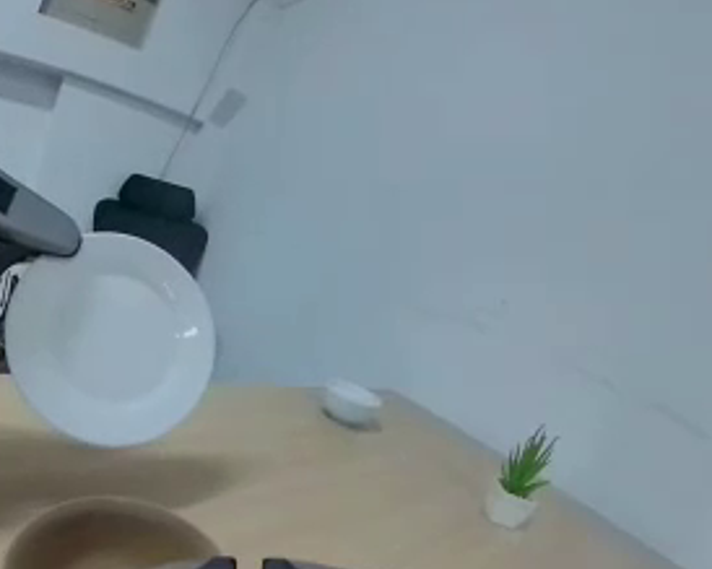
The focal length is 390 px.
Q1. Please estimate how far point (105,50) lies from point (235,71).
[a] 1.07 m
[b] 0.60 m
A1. b

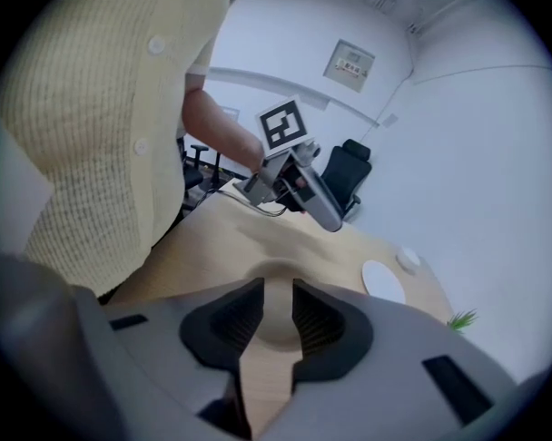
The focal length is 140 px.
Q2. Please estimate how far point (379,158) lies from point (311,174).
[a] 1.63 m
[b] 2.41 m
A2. a

